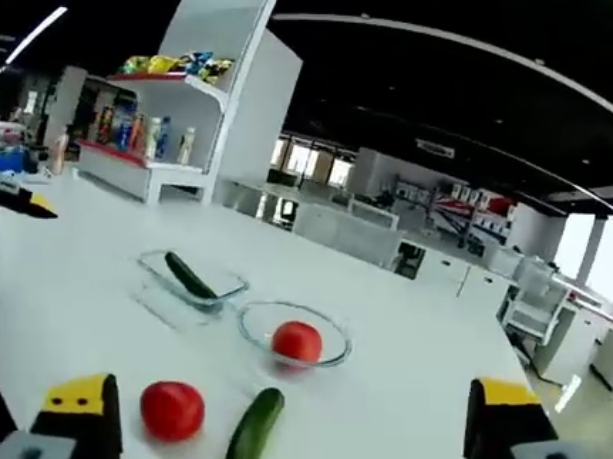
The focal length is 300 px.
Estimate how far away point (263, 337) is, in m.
0.43
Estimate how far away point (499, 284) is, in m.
1.98
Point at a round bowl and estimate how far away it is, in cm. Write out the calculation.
Pixel: (262, 316)
Edge pixels: (240, 321), (350, 349)
Apparent size = √((350 - 240)² + (349 - 321)²) = 114 px
Real size ≈ 16.4 cm
Distance from the camera = focal length × real size / apparent size = 300 × 16.4 / 114 = 43.2 cm
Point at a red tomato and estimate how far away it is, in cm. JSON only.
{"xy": [169, 404], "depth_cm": 22.7}
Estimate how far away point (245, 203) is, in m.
3.49
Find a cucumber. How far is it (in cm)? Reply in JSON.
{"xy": [249, 439], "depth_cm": 23.9}
